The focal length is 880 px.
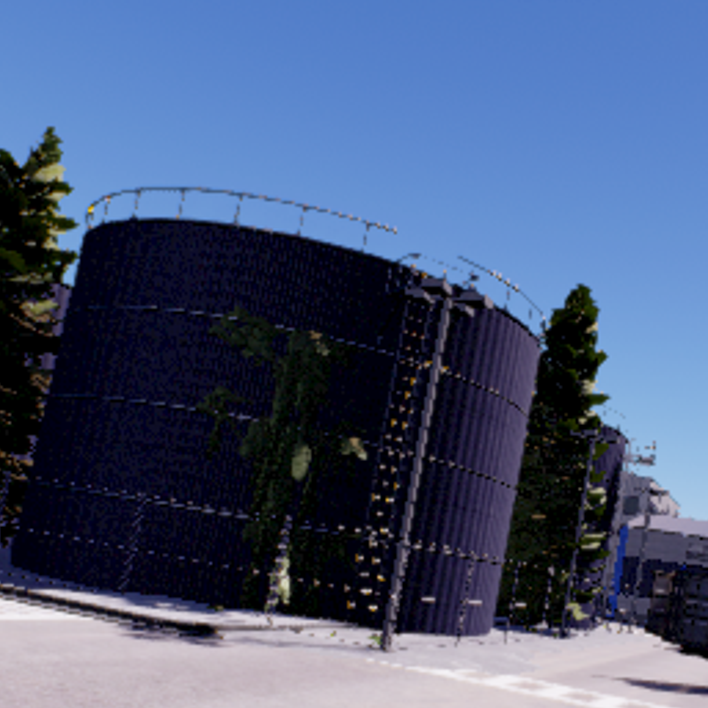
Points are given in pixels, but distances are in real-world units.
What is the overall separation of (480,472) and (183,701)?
784 inches

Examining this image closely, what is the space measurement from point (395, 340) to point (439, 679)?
1324cm

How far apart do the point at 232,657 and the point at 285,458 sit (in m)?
10.5

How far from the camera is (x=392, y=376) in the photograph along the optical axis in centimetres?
2994

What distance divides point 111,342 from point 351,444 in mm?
8802

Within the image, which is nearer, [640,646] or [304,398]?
[304,398]

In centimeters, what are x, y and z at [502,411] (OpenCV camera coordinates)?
(574, 231, 3340)

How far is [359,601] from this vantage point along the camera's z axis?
94.7ft

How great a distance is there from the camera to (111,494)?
3023cm

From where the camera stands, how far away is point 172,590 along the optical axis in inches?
1125

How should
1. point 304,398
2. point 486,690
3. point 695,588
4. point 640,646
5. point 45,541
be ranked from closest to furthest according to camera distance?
point 486,690 → point 695,588 → point 304,398 → point 45,541 → point 640,646

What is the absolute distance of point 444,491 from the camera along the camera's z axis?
101 feet

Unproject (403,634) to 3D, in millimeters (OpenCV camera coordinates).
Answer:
(1651, 9463, 28769)

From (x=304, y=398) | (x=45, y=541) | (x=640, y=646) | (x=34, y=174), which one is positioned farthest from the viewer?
(x=640, y=646)

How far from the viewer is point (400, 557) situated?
23770 millimetres

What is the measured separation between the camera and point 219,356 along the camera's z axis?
99.0 feet

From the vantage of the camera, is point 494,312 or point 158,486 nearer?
point 158,486

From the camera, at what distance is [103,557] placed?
29741 millimetres

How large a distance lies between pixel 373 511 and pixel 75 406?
421 inches

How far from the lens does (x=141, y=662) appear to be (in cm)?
1685

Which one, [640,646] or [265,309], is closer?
[265,309]

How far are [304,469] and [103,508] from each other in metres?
6.92

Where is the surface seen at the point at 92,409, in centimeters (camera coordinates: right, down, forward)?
(-827, 214, 3183)
